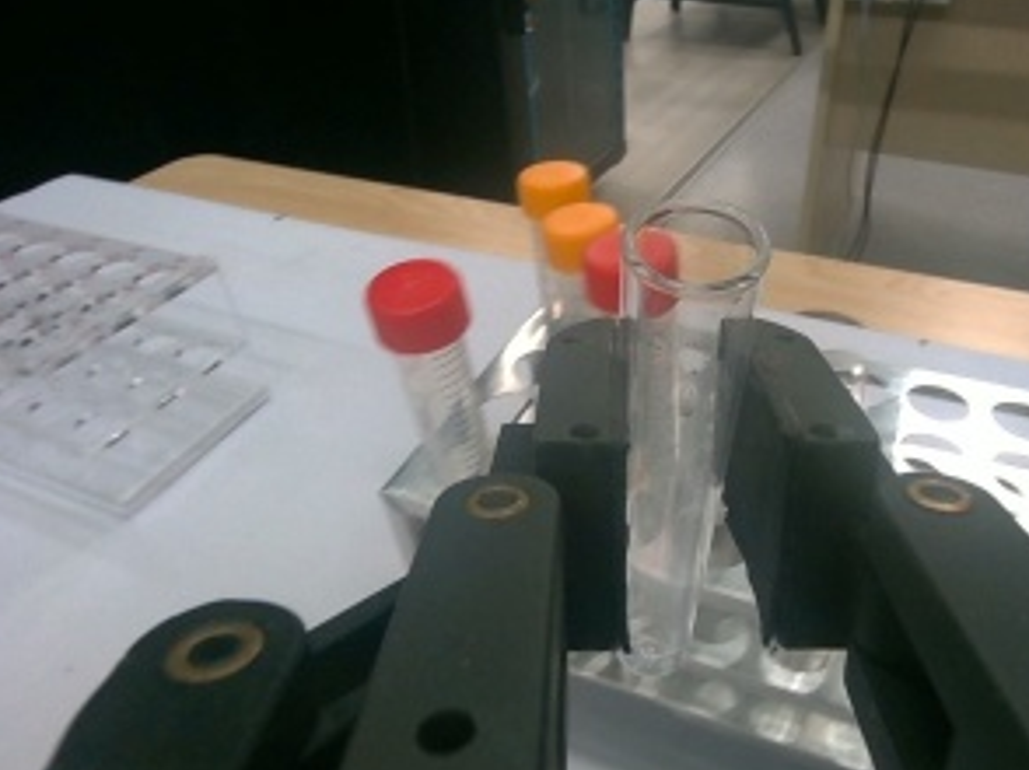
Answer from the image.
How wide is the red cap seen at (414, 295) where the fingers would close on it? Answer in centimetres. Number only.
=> 2
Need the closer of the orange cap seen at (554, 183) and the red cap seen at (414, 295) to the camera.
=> red cap
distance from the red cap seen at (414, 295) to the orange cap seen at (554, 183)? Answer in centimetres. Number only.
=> 7
